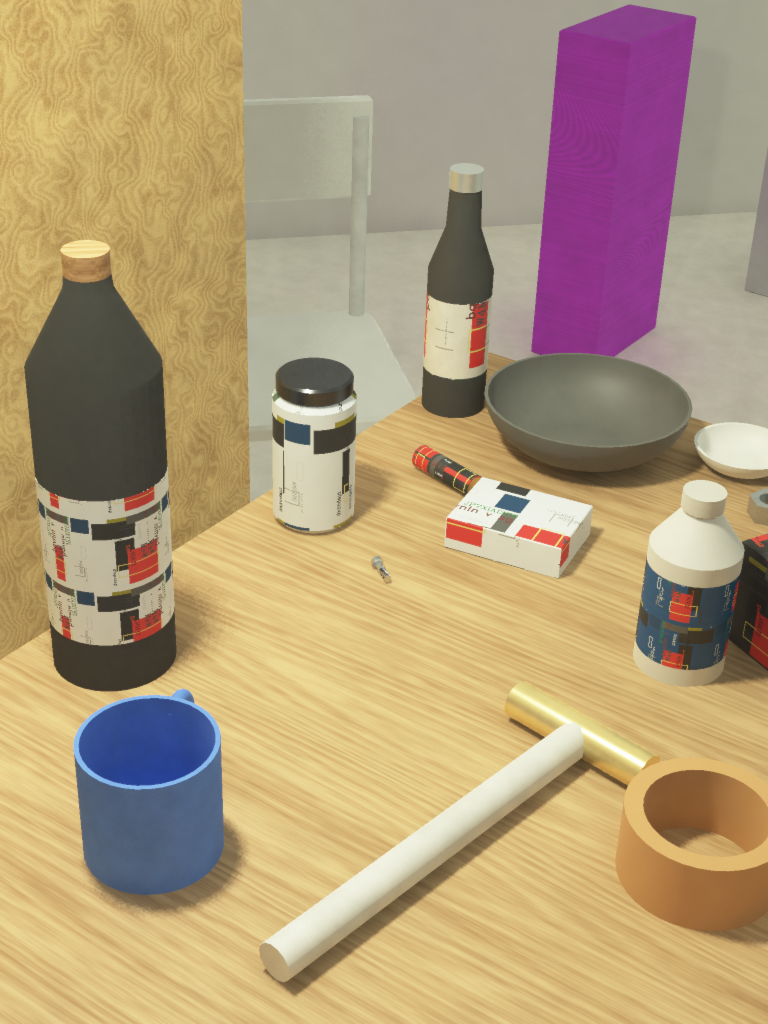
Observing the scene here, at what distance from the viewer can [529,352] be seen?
12.266 ft

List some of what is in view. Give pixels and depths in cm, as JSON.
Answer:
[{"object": "bowl", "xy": [587, 410], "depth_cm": 145.0}, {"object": "bottle", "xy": [458, 304], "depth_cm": 138.8}]

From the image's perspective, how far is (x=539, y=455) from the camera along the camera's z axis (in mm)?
1332

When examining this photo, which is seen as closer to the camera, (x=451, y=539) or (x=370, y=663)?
(x=370, y=663)

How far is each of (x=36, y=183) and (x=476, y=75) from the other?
9.758 feet

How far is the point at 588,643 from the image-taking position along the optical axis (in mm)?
1146

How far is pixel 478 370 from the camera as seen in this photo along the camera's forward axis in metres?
1.430

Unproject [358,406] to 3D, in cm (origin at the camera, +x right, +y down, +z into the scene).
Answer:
(-4.1, -16.9, 247.0)

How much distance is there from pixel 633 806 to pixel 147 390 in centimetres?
39.7

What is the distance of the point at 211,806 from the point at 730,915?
310 mm

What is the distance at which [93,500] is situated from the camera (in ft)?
3.278

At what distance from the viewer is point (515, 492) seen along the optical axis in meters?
1.276

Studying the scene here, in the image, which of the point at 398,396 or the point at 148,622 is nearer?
the point at 148,622

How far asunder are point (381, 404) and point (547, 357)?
1038 millimetres

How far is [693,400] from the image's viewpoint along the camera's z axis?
3.545 metres

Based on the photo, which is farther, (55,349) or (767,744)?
(767,744)

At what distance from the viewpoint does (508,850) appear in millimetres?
957

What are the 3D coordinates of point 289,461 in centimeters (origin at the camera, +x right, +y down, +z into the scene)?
(-7.5, -4.0, 123.0)
